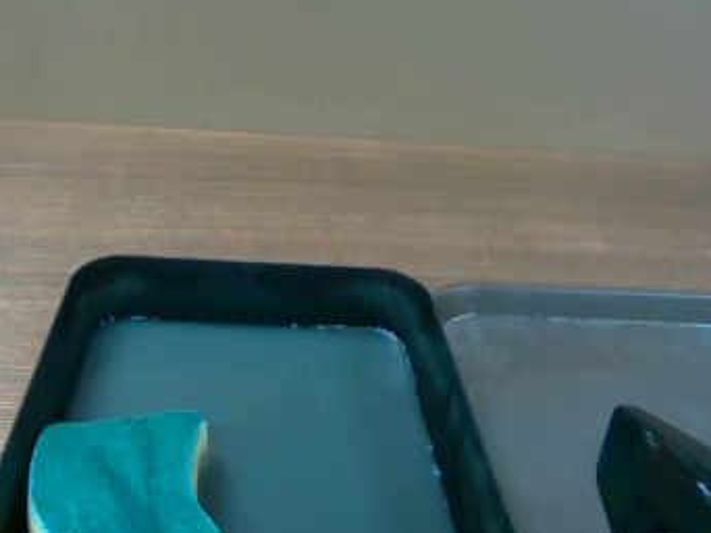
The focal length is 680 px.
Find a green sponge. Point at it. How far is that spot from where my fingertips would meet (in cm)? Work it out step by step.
Where the fingertips would meet: pixel (257, 445), depth ≈ 9.5 cm
Green sponge: pixel (119, 519), depth ≈ 23.9 cm
Ahead = object depth − fingertip depth = 23.9 − 9.5 = 14.4 cm
Right of the fingertips ≈ -5.1 cm
Down from the fingertips ≈ 7.8 cm
Total distance = √(ahead² + right² + down²) = √(14.4² + (-5.1)² + 7.8²) = 17.2 cm
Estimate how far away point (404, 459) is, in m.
0.306
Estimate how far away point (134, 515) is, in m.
0.241
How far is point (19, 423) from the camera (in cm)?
26.1
